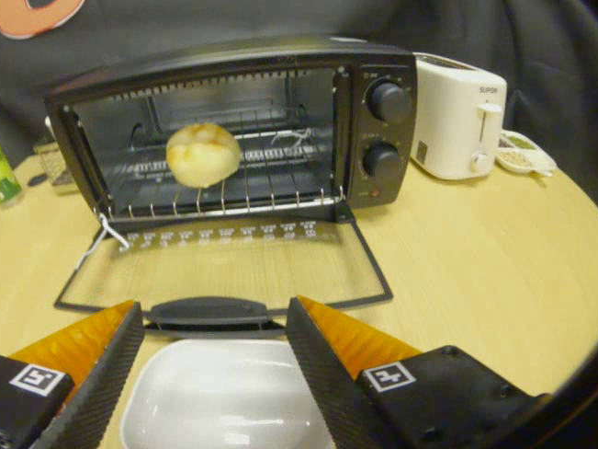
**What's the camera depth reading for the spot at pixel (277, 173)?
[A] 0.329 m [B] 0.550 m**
[A]

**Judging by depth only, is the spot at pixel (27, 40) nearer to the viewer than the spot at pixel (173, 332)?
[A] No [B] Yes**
[A]

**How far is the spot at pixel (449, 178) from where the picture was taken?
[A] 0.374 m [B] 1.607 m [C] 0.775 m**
[A]

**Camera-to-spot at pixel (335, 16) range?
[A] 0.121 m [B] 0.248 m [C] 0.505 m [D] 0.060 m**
[C]

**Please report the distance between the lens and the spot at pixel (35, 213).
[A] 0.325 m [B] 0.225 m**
[A]

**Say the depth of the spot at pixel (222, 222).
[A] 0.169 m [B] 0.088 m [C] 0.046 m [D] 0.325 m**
[D]

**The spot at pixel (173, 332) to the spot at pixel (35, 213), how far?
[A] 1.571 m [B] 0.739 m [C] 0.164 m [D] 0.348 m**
[D]

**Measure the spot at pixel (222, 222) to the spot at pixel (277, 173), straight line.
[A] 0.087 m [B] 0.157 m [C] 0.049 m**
[A]

